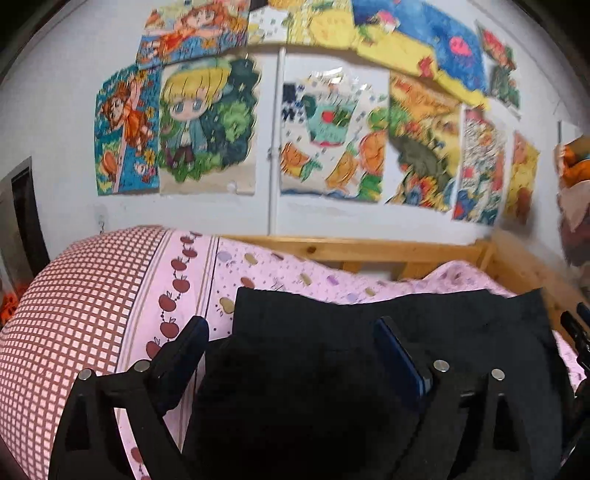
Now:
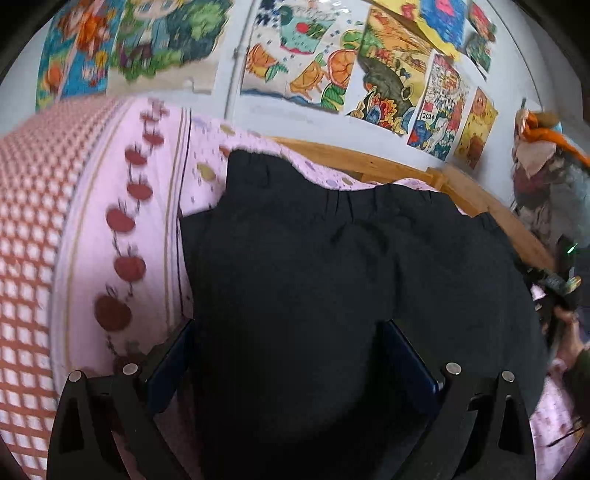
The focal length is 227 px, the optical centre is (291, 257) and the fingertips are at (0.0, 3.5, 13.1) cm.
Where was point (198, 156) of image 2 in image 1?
[221, 290]
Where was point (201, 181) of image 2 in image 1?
[223, 312]
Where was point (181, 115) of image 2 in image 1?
[208, 252]
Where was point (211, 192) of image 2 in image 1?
[230, 320]
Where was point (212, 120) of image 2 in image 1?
[237, 250]
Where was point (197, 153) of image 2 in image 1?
[219, 289]
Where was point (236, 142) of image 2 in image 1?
[257, 272]
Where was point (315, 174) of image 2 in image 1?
[336, 290]
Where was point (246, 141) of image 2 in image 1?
[267, 269]
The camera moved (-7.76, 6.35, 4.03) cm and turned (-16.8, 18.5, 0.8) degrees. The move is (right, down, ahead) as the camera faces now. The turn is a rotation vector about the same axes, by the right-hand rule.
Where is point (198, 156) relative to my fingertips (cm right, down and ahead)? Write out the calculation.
In image 1: (221, 290)
Lens distortion: too large to triangulate
Estimated depth ≈ 16.5 cm
Right of the camera ≈ -7.8 cm
Down from the camera ≈ -8.4 cm
From the fingertips = (right, down, depth) - fingertips = (-7.8, -8.4, 16.5) - (0.0, 3.5, 13.1) = (-7.8, -11.9, 3.4) cm
Between the fingers? no
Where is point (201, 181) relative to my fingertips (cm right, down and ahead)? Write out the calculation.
In image 1: (223, 312)
Lens distortion: too large to triangulate
Estimated depth ≈ 15.6 cm
Right of the camera ≈ -6.8 cm
Down from the camera ≈ -5.7 cm
From the fingertips = (right, down, depth) - fingertips = (-6.8, -5.7, 15.6) - (0.0, 3.5, 13.1) = (-6.8, -9.2, 2.5) cm
Between the fingers? no
